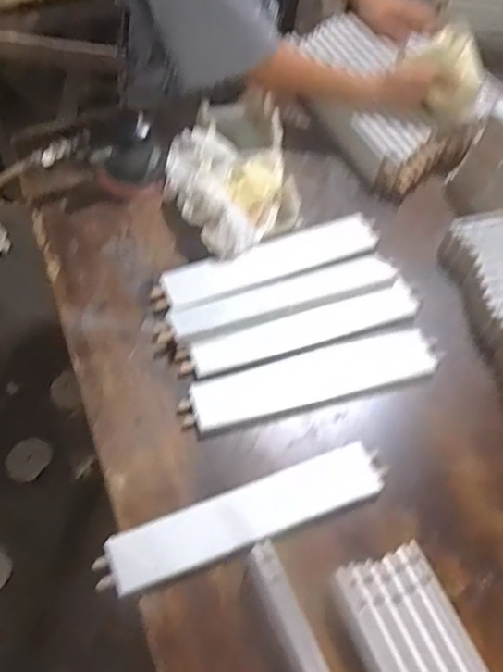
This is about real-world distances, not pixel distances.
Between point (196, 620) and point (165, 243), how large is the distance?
476mm

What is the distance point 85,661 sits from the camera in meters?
1.442

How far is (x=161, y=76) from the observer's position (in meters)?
0.973

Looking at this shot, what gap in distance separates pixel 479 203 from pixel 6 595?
52.43 inches

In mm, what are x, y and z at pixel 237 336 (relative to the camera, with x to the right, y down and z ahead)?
(-18, 1, 726)

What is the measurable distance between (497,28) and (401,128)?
31.5 cm

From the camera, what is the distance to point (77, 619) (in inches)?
57.40

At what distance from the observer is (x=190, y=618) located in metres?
0.562

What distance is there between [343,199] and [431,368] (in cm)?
30.2

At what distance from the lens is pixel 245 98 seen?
964 millimetres

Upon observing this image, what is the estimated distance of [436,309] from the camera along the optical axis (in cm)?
77.4

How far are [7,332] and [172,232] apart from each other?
112.8cm

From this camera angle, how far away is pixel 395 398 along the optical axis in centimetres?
69.8

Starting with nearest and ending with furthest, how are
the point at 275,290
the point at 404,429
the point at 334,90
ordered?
the point at 404,429, the point at 275,290, the point at 334,90

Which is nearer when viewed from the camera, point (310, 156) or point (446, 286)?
point (446, 286)

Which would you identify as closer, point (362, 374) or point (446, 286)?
point (362, 374)

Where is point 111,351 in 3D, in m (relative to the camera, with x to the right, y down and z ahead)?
(-0.171, 0.019, 0.716)

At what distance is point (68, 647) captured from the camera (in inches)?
56.55

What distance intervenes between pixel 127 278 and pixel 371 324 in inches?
12.60

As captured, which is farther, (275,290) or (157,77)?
(157,77)

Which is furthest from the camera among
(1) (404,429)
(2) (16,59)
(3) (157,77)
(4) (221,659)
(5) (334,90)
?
(2) (16,59)

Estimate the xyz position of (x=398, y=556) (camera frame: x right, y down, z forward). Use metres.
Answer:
(0.137, 0.207, 0.554)

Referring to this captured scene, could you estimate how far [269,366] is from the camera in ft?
2.324
